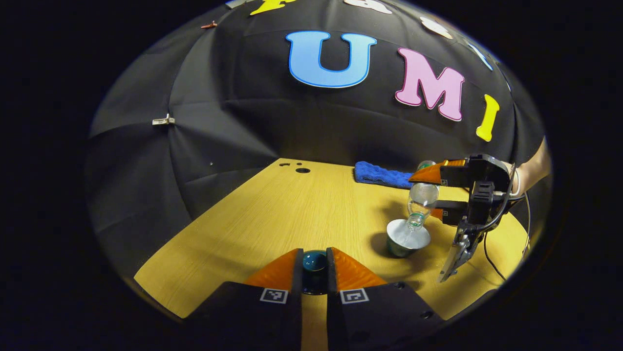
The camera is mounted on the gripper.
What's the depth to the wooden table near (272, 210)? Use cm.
~32.3 cm
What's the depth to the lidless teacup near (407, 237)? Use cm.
~19.7 cm
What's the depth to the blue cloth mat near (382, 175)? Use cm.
~52.6 cm
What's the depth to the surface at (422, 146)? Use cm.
~52.3 cm
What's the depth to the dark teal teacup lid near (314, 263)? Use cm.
~11.4 cm
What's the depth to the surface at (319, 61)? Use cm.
~41.6 cm
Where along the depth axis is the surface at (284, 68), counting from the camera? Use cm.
~44.4 cm
